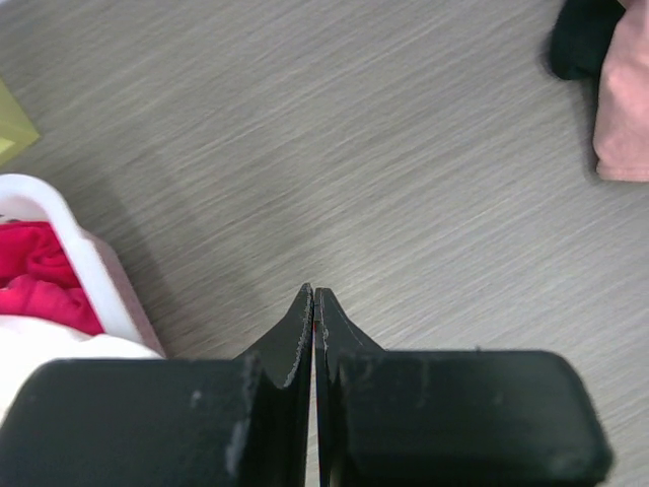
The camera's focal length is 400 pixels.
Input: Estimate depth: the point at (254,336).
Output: The depth is 33.7 cm.
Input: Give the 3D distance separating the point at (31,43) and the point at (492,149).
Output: Just about 41.6 cm.
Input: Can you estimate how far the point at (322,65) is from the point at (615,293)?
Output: They're about 31.0 cm apart.
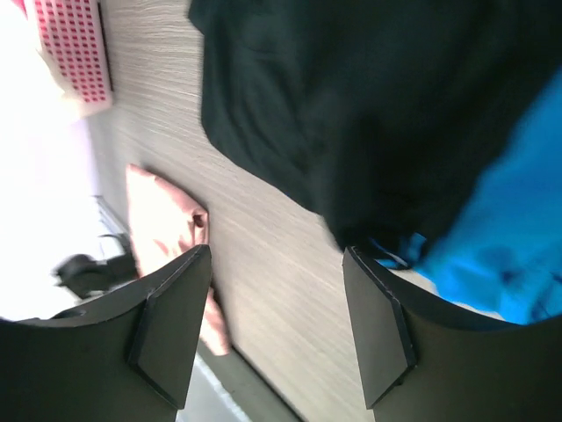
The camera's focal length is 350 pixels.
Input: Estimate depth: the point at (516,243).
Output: The depth is 14.1 cm.
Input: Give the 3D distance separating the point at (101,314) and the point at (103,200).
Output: Just about 91.2 cm.
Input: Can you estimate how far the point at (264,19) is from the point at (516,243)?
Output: They're about 18.5 cm apart.
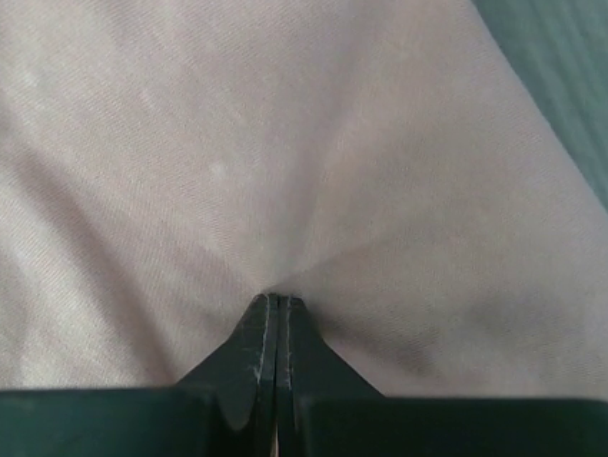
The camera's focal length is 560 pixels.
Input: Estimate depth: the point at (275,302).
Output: The depth is 14.0 cm.
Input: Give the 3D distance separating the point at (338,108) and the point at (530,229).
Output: Just about 5.4 cm.
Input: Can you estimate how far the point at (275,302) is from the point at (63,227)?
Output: They're about 5.4 cm apart.
